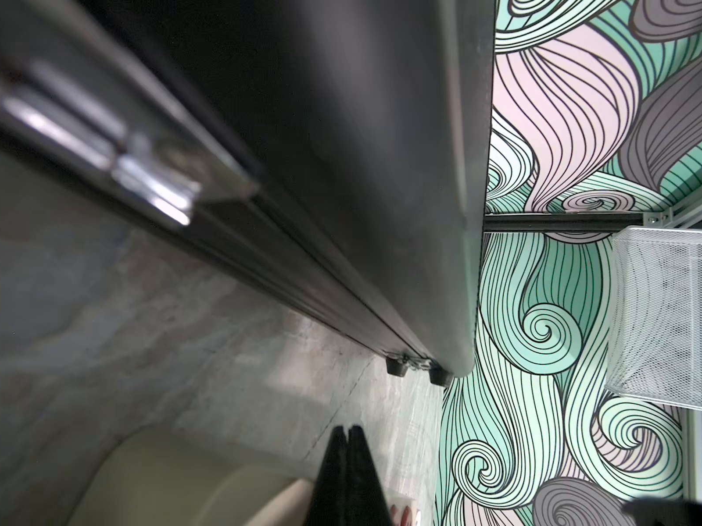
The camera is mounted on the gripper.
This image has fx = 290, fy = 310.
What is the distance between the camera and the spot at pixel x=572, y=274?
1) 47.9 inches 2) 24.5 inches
2
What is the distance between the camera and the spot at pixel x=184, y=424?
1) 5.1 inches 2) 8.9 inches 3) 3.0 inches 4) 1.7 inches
3
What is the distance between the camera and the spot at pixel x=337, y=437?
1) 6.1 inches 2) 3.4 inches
2
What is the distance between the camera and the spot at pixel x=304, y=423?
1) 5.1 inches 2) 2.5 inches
1
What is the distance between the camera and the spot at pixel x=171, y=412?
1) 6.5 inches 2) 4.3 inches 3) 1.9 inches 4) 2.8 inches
4
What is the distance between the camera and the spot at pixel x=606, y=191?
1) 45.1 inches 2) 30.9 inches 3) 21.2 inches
3
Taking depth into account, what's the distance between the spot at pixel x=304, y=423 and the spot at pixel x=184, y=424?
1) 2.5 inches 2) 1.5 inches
1
